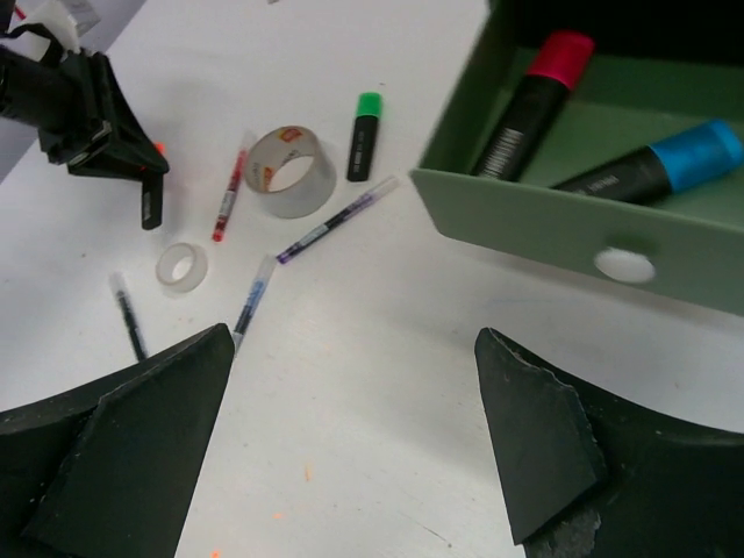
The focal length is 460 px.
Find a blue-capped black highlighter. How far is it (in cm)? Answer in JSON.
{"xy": [667, 167], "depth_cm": 20.7}
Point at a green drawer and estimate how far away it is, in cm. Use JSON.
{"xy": [629, 104], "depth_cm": 24.0}
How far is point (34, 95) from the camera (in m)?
0.377
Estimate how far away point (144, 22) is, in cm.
72.1
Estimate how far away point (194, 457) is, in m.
0.118
